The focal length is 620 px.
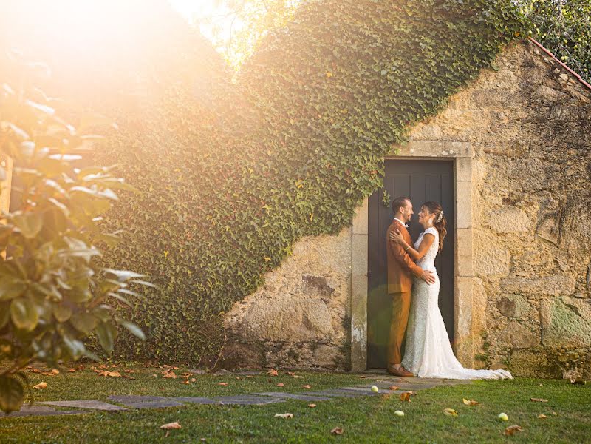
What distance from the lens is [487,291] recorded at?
7.16 m

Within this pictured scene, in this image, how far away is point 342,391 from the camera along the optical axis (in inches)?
207

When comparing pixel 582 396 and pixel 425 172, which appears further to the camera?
pixel 425 172

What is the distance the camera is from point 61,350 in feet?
6.48

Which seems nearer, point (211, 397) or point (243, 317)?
point (211, 397)

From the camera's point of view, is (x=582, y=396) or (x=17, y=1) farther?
(x=17, y=1)

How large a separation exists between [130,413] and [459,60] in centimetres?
559

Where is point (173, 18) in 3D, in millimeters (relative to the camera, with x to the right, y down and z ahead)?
(-1443, -2409, 7347)

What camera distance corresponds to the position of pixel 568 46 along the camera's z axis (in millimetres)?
12358

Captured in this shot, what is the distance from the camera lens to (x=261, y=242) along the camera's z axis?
279 inches

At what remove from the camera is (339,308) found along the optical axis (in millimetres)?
7093

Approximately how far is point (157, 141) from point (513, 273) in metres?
4.42

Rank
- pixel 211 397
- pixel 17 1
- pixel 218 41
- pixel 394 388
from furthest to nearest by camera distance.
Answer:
pixel 218 41 > pixel 17 1 > pixel 394 388 > pixel 211 397

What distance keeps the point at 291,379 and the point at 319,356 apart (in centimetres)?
88

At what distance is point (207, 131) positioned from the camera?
7.18 meters

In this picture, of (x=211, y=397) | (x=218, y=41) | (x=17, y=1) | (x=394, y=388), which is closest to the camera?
(x=211, y=397)

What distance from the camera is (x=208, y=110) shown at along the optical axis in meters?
7.22

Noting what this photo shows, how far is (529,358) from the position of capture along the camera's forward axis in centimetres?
708

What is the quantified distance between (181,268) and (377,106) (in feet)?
9.80

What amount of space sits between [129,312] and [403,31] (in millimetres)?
4594

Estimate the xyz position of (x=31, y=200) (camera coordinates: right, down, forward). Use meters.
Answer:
(-0.84, -0.07, 1.99)

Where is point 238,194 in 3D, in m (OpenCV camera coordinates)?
(-0.66, -0.32, 7.14)

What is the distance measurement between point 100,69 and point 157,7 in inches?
40.0
